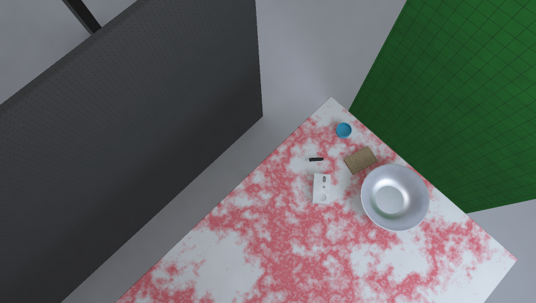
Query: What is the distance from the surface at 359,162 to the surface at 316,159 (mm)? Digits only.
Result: 121
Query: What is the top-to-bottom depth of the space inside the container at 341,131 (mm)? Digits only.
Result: 15
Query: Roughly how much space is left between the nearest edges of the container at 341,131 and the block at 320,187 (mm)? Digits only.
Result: 120
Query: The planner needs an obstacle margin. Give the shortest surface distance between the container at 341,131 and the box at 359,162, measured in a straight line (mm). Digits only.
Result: 52
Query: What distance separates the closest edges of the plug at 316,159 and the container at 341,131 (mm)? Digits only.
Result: 81
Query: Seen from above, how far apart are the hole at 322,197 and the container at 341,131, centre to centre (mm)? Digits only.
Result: 212
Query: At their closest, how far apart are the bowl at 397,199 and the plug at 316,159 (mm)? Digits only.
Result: 129
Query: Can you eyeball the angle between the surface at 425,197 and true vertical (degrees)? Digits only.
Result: 30
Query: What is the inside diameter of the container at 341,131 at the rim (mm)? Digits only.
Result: 42
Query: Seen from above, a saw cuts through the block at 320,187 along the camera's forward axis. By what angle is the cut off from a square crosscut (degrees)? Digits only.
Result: 85
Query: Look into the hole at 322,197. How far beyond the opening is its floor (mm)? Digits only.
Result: 4
